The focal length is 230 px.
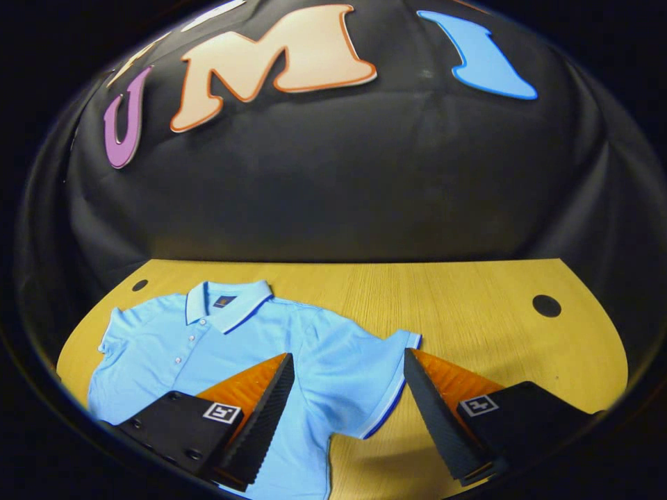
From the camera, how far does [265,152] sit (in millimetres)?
321

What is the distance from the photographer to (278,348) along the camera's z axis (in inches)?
9.93

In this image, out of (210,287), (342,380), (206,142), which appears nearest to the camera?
(342,380)

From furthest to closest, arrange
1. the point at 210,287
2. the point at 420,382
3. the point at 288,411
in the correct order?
1. the point at 210,287
2. the point at 288,411
3. the point at 420,382

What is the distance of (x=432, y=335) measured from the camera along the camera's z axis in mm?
238

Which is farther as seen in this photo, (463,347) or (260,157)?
(260,157)

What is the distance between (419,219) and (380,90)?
0.829 feet

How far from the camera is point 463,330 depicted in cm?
23.4

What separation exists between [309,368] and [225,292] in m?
0.243

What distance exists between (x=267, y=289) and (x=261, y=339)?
0.117 meters

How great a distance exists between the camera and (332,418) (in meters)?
0.156

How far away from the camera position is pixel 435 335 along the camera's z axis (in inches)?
9.33

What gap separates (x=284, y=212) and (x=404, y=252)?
230 millimetres

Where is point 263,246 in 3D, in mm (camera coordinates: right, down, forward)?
(-140, -9, 431)

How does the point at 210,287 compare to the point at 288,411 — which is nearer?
the point at 288,411

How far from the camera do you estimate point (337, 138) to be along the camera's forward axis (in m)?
0.299

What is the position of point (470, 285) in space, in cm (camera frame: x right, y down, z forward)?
(22.3, 6.5, 31.3)

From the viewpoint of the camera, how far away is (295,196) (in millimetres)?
361

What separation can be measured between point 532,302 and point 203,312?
0.546 metres

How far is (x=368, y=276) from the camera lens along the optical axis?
14.71 inches

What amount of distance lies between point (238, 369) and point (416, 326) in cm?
23.1

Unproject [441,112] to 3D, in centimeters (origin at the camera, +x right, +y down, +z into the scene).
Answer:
(15.9, -24.1, 24.8)

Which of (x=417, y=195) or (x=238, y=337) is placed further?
(x=417, y=195)
